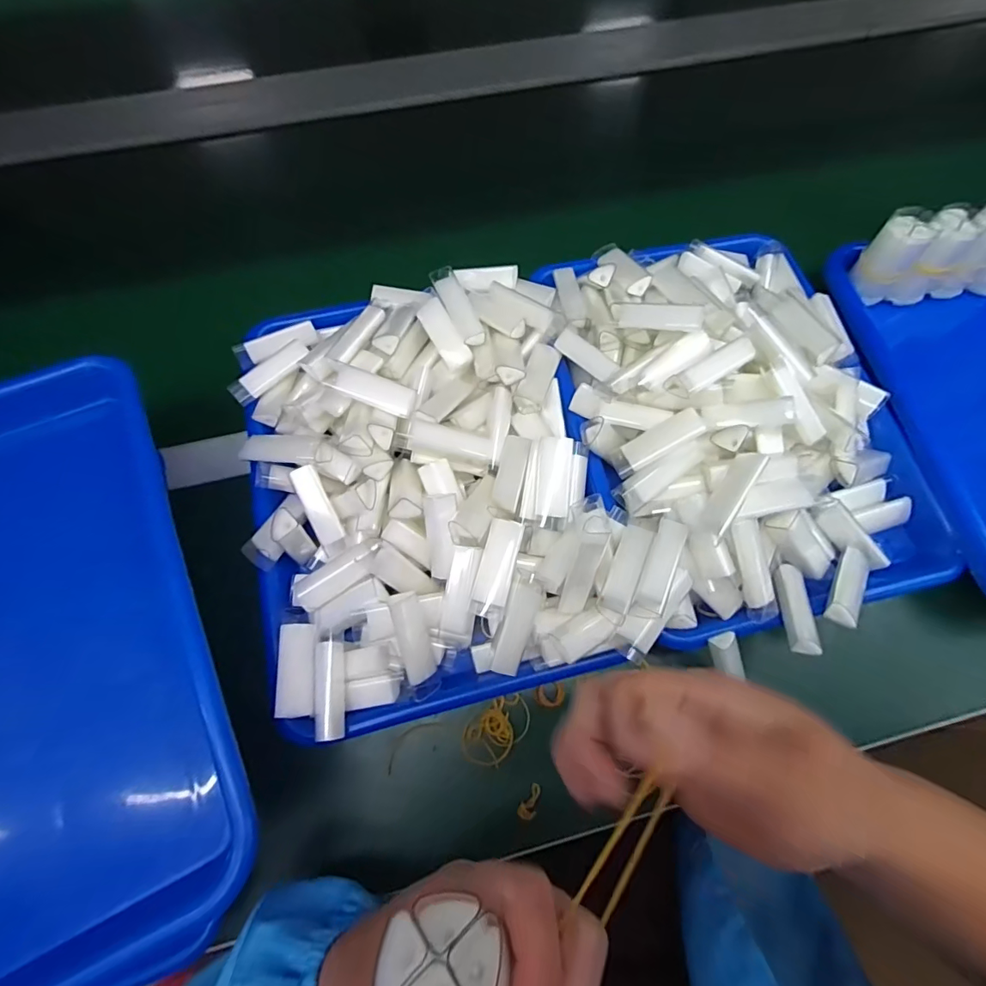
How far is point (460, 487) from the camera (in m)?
0.33
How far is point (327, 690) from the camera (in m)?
0.30
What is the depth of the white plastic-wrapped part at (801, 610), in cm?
31.7
